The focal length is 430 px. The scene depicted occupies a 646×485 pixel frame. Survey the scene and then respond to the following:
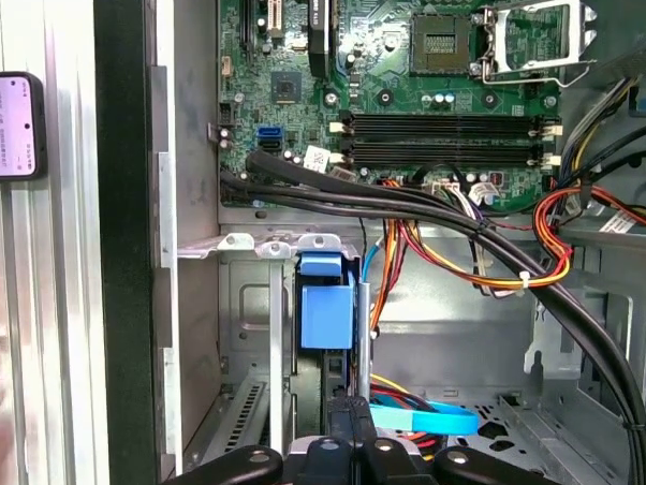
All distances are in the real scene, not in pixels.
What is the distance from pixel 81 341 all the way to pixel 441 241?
0.985 feet

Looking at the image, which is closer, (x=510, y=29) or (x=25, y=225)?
(x=510, y=29)

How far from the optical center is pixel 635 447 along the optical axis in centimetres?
19.9

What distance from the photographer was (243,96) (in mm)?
305

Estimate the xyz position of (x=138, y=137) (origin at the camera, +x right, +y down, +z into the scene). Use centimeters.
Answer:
(-6.7, -3.8, 15.5)

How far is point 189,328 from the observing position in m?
0.25

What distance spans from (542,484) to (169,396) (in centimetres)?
13.3

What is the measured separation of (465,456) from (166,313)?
0.12 meters

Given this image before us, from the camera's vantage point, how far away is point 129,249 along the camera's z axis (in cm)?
15.8

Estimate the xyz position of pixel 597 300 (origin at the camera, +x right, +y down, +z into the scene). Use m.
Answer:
(0.209, 0.045, 0.320)

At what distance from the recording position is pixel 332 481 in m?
0.09

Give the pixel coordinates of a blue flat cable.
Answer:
(430, 421)

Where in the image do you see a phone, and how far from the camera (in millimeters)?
[13,125], 314 millimeters

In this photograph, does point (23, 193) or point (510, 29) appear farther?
point (23, 193)

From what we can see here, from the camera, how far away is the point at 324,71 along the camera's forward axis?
0.27 meters

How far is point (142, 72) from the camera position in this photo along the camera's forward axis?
15.3cm

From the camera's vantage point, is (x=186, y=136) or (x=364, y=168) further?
(x=364, y=168)

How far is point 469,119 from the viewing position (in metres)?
0.30

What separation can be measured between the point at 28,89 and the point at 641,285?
1.378 feet
